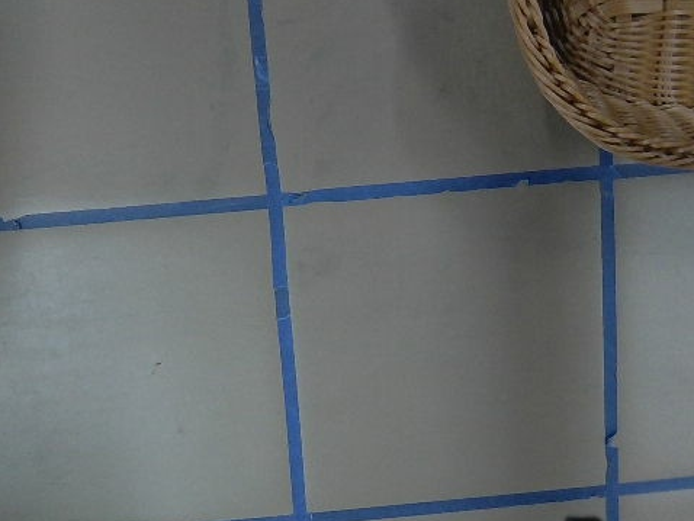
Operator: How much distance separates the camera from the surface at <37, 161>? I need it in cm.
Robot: 45.7 cm
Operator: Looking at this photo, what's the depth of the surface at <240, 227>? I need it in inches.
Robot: 18.7 in
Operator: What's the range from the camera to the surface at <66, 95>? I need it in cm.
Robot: 45.5 cm
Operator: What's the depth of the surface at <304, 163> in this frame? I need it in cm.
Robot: 47.4 cm
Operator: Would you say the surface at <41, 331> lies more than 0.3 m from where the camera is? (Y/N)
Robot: Y
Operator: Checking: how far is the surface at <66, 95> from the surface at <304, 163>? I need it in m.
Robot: 0.169 m
